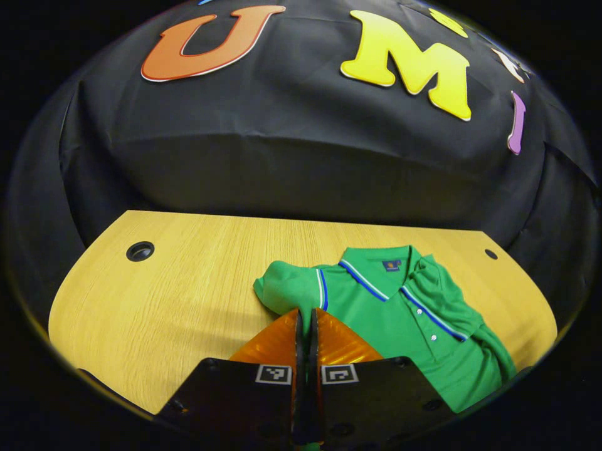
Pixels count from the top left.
Input: i need the depth for the wooden table at pixel (172,294)
Give it in cm.
Output: 19.7cm
Input: For this image, is the camera closer to pixel (465,212) or not, when compared with the green polo shirt at pixel (411,313)? Answer yes or no.
Output: No
Input: depth check: pixel (251,120) beyond pixel (401,332)? Answer yes or no.
Output: Yes
Input: i need the depth for pixel (195,93)
Give it in cm.
Output: 22.9cm
Input: In this photo, does pixel (332,106) lie less than 20cm from the point the shot was taken from? Answer yes or no.
Output: No
Input: Estimate the true distance between pixel (265,185) and the wooden table at pixel (172,294). Give it in cm.
Output: 25.7cm
